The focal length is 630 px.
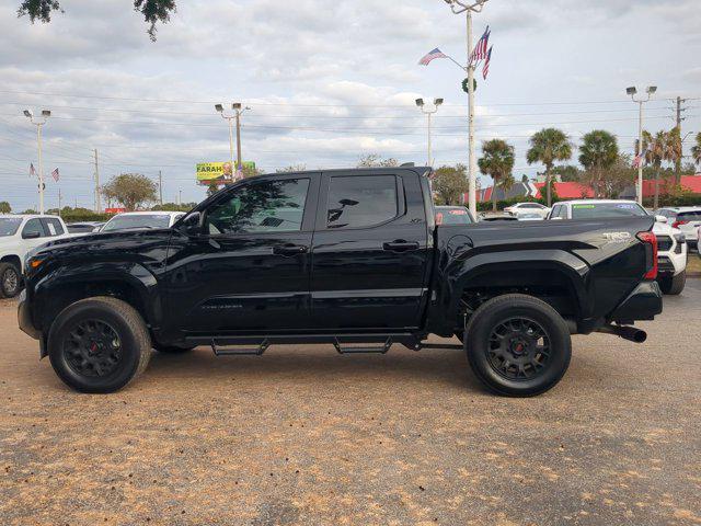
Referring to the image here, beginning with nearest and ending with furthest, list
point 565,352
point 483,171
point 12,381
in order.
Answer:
1. point 565,352
2. point 12,381
3. point 483,171

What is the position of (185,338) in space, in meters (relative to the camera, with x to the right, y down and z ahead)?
(-1.44, 0.65, 5.45)

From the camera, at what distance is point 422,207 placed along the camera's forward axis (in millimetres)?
5367

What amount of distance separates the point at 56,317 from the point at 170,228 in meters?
1.26

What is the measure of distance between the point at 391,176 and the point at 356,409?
79.8 inches

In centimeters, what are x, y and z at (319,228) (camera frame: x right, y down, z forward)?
(-27, -29, 534)

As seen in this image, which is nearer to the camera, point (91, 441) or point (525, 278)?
point (91, 441)

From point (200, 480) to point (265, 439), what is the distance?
0.68 meters

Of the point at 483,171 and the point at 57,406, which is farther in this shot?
the point at 483,171

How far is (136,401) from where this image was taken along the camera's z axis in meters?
5.18

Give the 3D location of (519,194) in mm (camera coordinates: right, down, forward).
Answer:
(18493, -7481, 68375)

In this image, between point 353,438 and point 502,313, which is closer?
point 353,438

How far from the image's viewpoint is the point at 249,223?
5.44 meters

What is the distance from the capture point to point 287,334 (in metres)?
5.39

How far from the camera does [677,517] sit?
3.08m

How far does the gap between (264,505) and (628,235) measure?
362 centimetres

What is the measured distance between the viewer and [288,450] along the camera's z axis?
4012 millimetres

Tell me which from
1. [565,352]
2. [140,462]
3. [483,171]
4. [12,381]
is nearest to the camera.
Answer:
[140,462]

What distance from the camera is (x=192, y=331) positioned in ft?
17.8

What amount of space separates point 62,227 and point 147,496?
1297cm

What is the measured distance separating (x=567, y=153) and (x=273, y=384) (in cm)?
5089

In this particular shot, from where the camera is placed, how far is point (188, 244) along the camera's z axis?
5375mm

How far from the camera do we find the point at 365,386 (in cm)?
555
